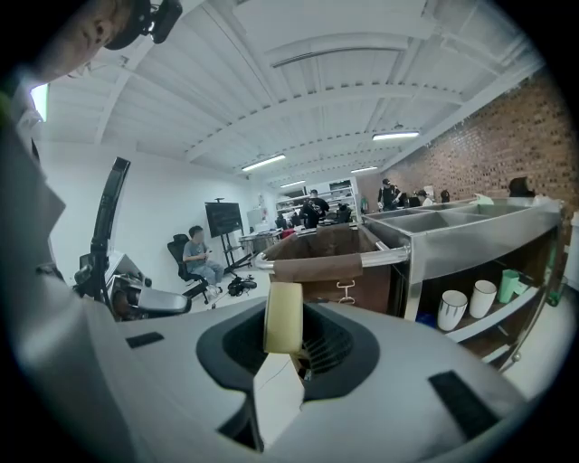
Question: Estimate the camera's range to pixel <403, 239>.
Answer: ~0.2 m.

Question: Which is more close to camera, pixel <251, 106> or pixel <249, 275>?
Answer: Pixel <251, 106>.

Question: What is the depth value of pixel <280, 181>?
Answer: ~4.9 m.

